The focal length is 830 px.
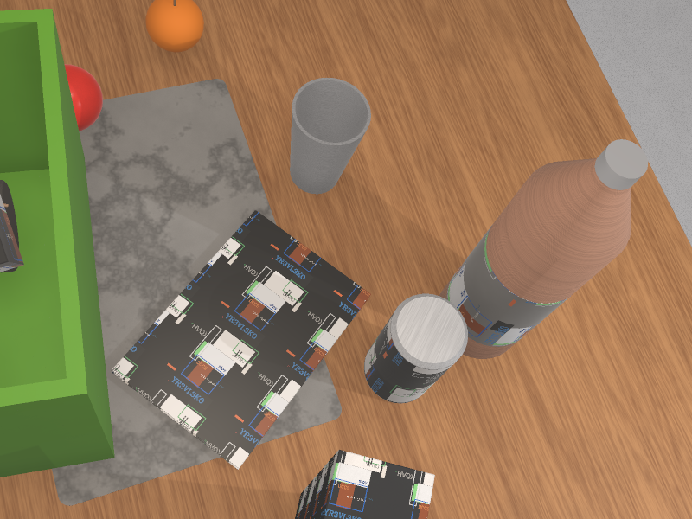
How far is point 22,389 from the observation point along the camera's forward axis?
510 millimetres

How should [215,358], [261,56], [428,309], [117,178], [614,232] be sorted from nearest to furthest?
[614,232], [428,309], [215,358], [117,178], [261,56]

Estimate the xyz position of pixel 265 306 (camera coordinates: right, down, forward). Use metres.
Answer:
(-0.076, 0.045, 0.783)

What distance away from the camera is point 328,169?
0.80m

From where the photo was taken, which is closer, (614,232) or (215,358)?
(614,232)

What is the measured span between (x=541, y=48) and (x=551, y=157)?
0.15 meters

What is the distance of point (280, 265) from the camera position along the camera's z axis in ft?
2.63

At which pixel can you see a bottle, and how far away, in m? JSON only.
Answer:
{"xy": [546, 246], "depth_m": 0.600}

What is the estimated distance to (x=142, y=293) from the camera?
0.78 metres

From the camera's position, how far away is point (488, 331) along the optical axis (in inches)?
29.35

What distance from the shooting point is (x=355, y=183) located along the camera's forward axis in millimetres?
866

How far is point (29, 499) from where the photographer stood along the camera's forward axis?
2.261 feet

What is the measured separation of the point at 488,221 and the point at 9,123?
477 mm

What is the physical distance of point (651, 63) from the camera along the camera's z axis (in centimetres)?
203.5

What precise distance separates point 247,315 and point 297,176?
15.3 centimetres

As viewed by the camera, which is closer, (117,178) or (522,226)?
(522,226)

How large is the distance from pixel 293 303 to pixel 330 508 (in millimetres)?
287

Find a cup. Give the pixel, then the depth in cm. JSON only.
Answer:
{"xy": [326, 121], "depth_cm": 82.5}

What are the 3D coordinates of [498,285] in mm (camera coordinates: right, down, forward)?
(125, 22, 678)
